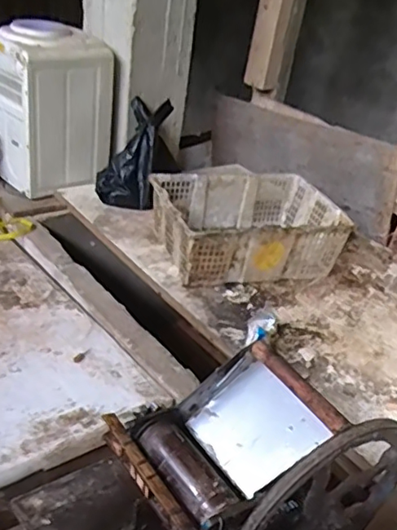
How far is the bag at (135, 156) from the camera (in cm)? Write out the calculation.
Endpoints: (169, 99), (119, 208)
Physical size ≈ 36.3 cm
Size in pixels = √((169 − 119)² + (208 − 99)²) = 120 px
Focal length ≈ 570 px
Depth = focal length × physical size / size in pixels = 570 × 36.3 / 120 = 172.4 cm
